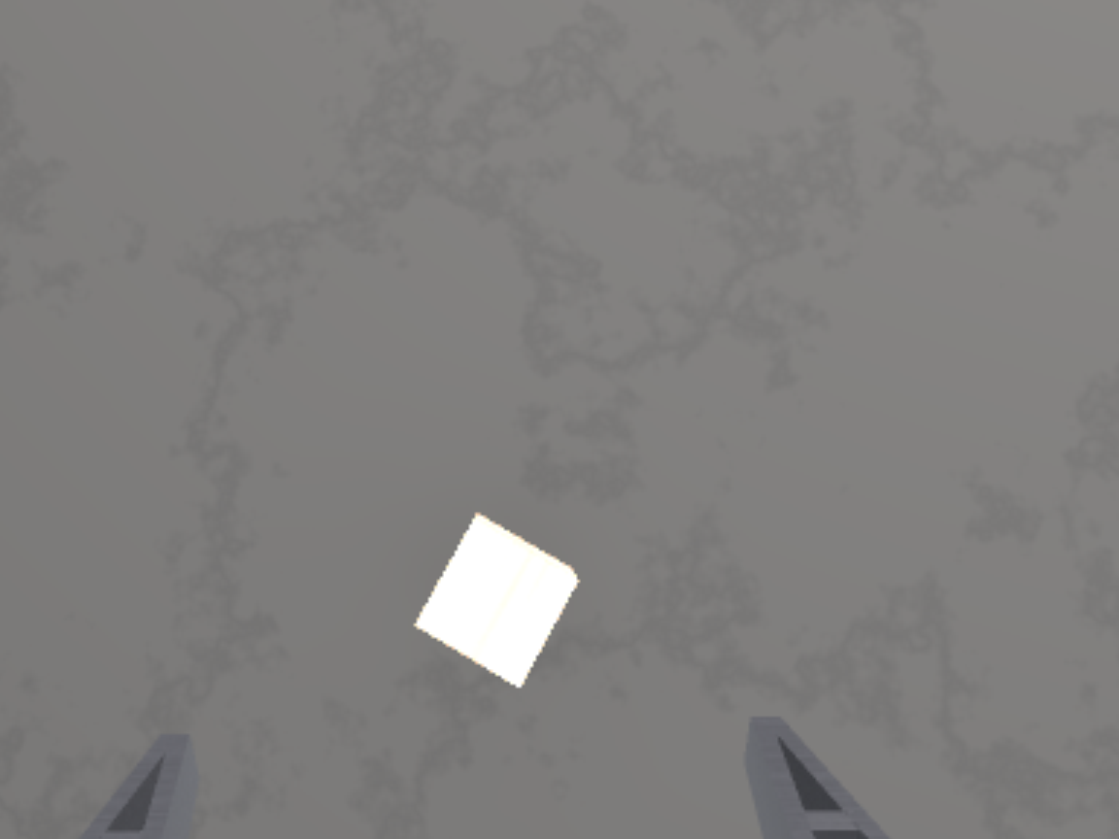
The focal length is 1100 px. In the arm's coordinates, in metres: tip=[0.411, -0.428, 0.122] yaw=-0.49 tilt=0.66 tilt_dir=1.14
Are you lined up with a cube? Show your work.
Cube: pixel (496, 601)
Spot straight below the gripper: (481, 662)
Error right in the image ≈ 0.002 m
Error up in the image ≈ 0.010 m
Image right, in the arm's axes = (cos(yaw), sin(yaw)) = (cos(-0.49), sin(-0.49)) = (0.882, -0.471)
Image up, in the arm's axes = (-sin(yaw), cos(yaw)) = (0.471, 0.882)
Move = error right × image right + error up × image up = 0.002 × (0.882, -0.471) + 0.010 × (0.471, 0.882) = (0.006, 0.008) m
New position = tip + move = (0.411, -0.428) + (0.006, 0.008) = (0.417, -0.420) m
Distance to move = √(0.006² + 0.008²) = 0.010 m
Lined up (within 0.02 m)? 0.010 < 0.02, so yes
